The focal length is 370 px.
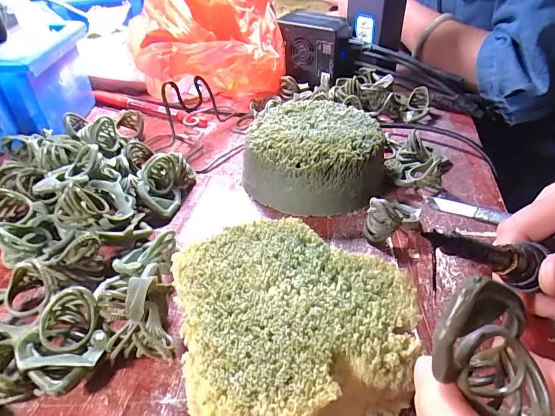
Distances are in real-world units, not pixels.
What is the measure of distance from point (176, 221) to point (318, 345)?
0.157 m

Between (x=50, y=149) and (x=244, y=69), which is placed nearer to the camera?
(x=50, y=149)

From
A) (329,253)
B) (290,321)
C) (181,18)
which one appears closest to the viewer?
(290,321)

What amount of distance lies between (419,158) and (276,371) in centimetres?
23.1

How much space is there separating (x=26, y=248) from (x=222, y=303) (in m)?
0.140

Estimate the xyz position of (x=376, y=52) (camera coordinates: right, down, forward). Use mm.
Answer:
(109, -170, 397)

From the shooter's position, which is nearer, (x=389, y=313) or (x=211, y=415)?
(x=211, y=415)

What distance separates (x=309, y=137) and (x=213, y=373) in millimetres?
171

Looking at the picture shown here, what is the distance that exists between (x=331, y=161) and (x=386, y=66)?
217 millimetres

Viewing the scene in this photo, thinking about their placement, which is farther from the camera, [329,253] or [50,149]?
[50,149]

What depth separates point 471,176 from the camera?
11.69 inches

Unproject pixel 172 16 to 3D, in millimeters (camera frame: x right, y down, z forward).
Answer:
(-109, -203, 407)

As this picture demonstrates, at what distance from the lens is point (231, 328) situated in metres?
0.149

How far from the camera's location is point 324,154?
0.247 m

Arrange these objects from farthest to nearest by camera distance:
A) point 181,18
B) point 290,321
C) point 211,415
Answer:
1. point 181,18
2. point 290,321
3. point 211,415

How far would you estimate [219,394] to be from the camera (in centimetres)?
12.9

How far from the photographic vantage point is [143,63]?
1.079 ft

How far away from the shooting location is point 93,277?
0.221m

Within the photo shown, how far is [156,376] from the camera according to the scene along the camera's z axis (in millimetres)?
179

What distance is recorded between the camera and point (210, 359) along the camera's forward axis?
0.139 meters

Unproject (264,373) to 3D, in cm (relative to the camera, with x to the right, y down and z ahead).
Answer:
(-0.4, 5.9, 13.3)

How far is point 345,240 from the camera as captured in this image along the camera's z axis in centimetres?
24.4

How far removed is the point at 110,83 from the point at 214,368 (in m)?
0.375
